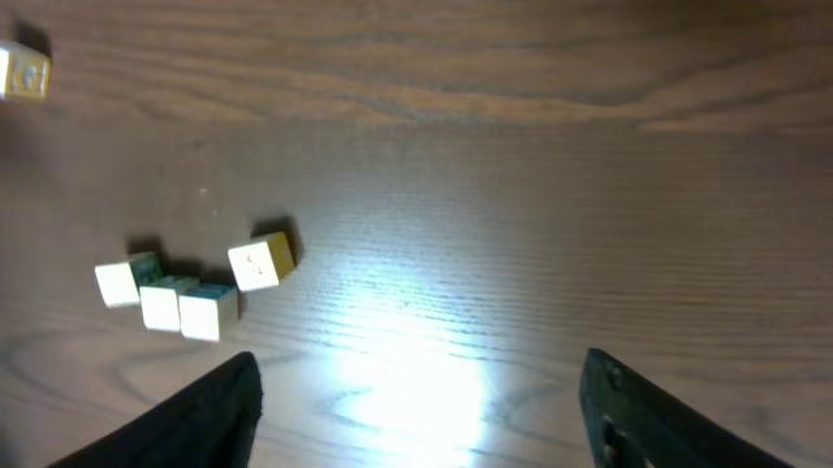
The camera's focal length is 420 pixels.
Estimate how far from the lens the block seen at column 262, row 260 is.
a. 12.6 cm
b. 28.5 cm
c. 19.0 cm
b
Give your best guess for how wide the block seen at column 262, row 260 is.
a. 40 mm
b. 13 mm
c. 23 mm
a
